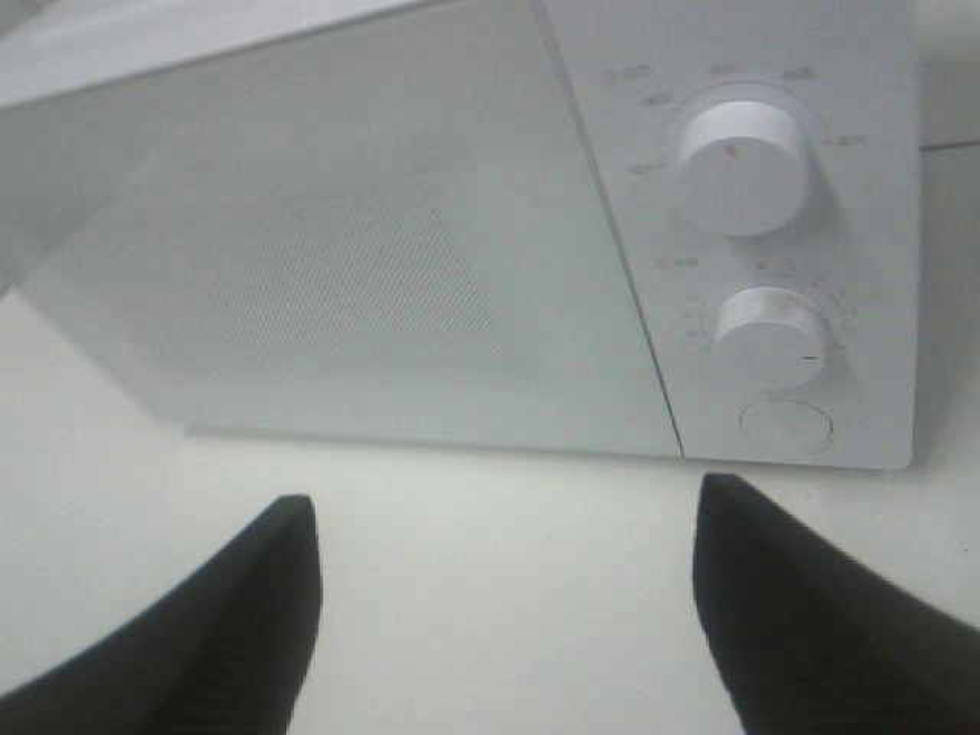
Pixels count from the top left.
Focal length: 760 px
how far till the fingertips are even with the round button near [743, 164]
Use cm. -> Around 11.7 cm to go.
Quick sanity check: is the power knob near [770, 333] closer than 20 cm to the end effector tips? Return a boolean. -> true
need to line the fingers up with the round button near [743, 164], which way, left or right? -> For the round button near [743, 164], it's right.
